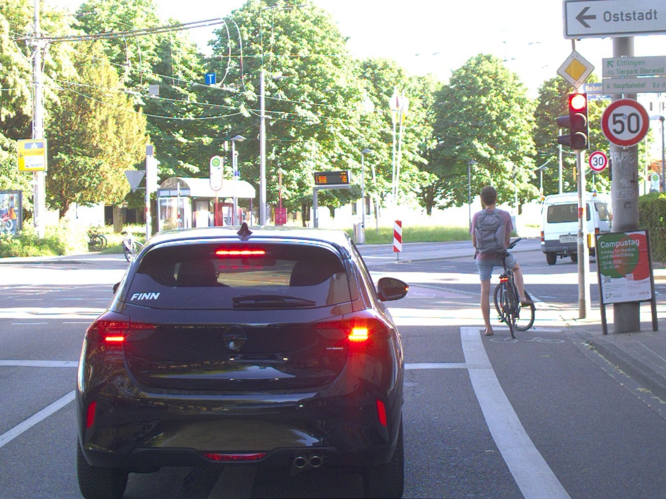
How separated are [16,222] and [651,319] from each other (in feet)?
131

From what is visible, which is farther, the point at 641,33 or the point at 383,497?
the point at 641,33

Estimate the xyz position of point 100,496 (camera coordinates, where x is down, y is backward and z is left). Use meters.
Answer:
(1.26, -7.34, 1.19)

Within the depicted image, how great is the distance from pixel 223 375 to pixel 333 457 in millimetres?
664

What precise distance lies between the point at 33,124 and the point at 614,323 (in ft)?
160

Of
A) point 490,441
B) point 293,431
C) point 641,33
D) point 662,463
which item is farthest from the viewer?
point 641,33

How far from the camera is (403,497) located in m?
7.32

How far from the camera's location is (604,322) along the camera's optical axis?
20177 millimetres

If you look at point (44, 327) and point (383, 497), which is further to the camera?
point (44, 327)

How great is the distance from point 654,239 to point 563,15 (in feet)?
70.2

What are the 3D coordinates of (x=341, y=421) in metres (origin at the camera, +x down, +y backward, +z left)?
(0.83, -6.90, -0.04)

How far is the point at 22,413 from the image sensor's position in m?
10.9

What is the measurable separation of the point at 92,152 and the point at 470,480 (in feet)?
186

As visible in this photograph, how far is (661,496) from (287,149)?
68811 mm

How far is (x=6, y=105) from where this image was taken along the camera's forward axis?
59400mm

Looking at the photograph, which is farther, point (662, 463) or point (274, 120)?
point (274, 120)

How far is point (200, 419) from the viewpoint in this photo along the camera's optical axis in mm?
6900

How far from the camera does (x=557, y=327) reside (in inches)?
781

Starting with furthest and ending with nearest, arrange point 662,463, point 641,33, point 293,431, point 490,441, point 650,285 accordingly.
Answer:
point 650,285
point 641,33
point 490,441
point 662,463
point 293,431

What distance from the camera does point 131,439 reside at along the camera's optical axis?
6.99 m

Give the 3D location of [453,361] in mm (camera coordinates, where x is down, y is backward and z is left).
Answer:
(1158, -14859, -1250)

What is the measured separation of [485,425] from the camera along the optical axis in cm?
1035

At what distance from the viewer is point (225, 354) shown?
7013mm
